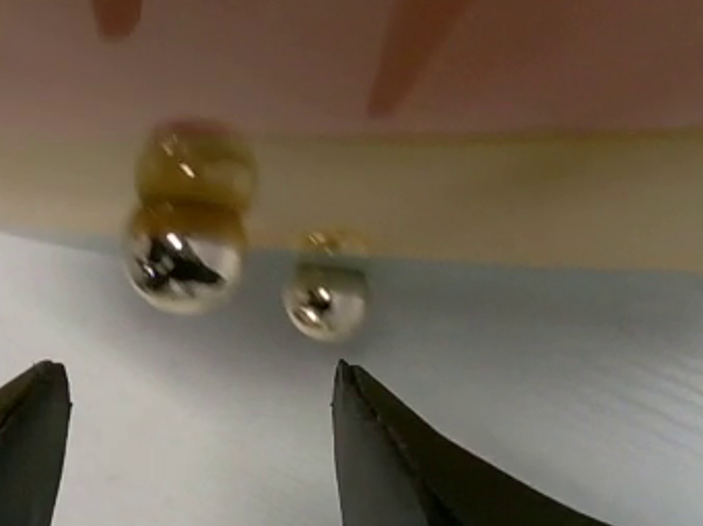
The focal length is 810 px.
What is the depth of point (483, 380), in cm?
25.2
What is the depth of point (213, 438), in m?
0.29
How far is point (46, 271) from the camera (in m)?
0.34
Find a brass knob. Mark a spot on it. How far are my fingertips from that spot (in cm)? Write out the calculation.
Where the fingertips would meet: pixel (199, 385), depth ≈ 14.9 cm
Brass knob: pixel (184, 240), depth ≈ 14.4 cm
Forward = object depth - fingertip depth = 14.4 - 14.9 = -0.5 cm
Right of the fingertips ≈ -0.2 cm
Down from the fingertips ≈ -2.6 cm
Straight-line distance = √(forward² + right² + down²) = √((-0.5)² + (-0.2)² + (-2.6)²) = 2.7 cm
